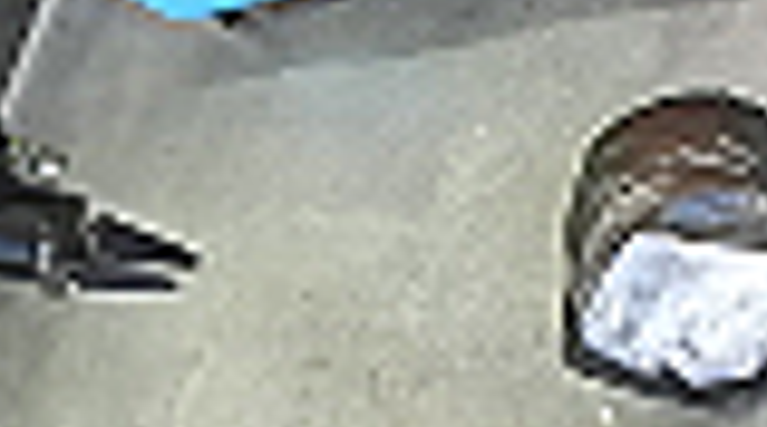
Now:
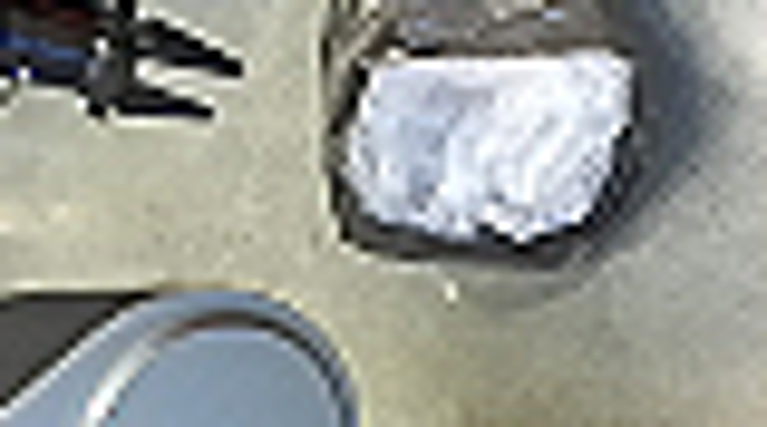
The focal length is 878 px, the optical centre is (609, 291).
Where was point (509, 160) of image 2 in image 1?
[706, 321]
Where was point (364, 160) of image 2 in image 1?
[602, 299]
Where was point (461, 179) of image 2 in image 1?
[661, 328]
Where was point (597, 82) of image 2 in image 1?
out of view
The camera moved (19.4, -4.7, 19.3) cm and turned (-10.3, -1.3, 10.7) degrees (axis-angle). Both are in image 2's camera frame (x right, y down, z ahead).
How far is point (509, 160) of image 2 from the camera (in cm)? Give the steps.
In image 1: (706, 321)
Lens distortion: small
Without the rotation = (706, 321) rotated by (10.3, 1.3, -10.7) degrees = (717, 142)
Disparity in x = 717 - 509 = 208 px
Pixels from centre = 717 - 609 = 108 px
Depth = (focal length * move right - pixels from centre * move ahead) / disparity = (878 * 19.4 - 108 * 19.3) / 208 = (17033.2 - 2084.4) / 208 = 14948.8 / 208 = 71.9 cm
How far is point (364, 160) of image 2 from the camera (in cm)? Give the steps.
In image 1: (602, 299)
Lens distortion: small
Without the rotation = (602, 299) rotated by (10.3, 1.3, -10.7) degrees = (609, 140)
Disparity in x = 609 - 364 = 245 px
Pixels from centre = 609 - 609 = 0 px
Depth = (focal length * move right - pixels from centre * move ahead) / disparity = (878 * 19.4 - 0 * 19.3) / 245 = (17033.2 - 0) / 245 = 17033.2 / 245 = 69.5 cm
